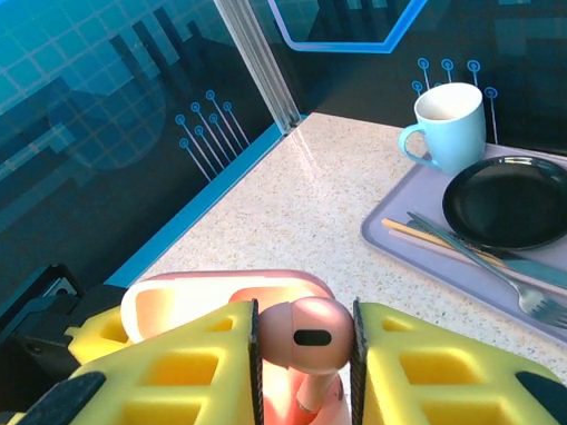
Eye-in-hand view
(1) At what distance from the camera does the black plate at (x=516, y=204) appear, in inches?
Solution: Approximately 20.0 inches
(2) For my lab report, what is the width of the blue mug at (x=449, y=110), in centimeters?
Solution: Approximately 9.6 centimeters
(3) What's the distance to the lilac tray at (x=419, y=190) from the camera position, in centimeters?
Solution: Approximately 59.3 centimeters
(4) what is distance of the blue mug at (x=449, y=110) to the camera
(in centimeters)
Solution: Approximately 57.7 centimeters
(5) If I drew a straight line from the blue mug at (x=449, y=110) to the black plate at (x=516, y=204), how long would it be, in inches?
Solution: Approximately 5.8 inches
